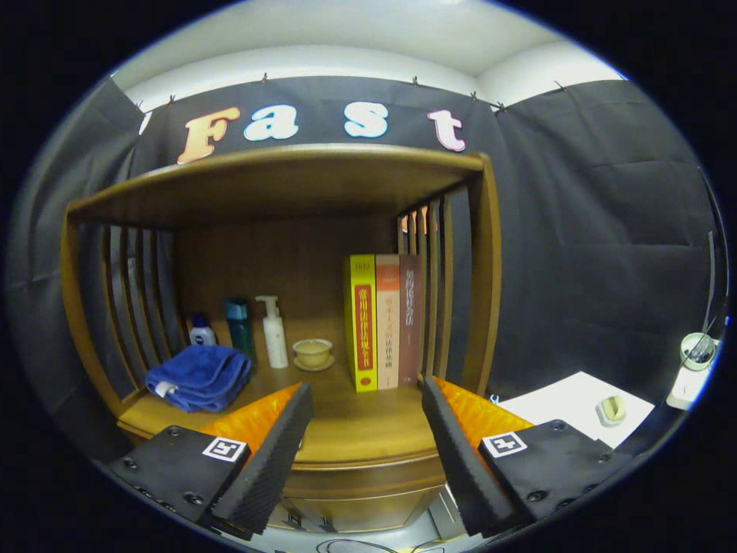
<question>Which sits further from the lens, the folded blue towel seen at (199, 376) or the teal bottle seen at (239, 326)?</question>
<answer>teal bottle</answer>
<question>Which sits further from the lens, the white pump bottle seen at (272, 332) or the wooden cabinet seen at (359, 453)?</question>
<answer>white pump bottle</answer>
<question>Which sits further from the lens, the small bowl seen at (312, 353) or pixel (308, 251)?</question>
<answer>pixel (308, 251)</answer>
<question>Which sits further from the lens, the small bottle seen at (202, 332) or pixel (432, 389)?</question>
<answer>small bottle seen at (202, 332)</answer>
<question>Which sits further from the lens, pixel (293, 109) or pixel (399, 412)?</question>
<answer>pixel (293, 109)</answer>
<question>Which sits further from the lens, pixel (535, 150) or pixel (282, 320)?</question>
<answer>pixel (535, 150)</answer>
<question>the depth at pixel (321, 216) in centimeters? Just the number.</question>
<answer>52.5</answer>
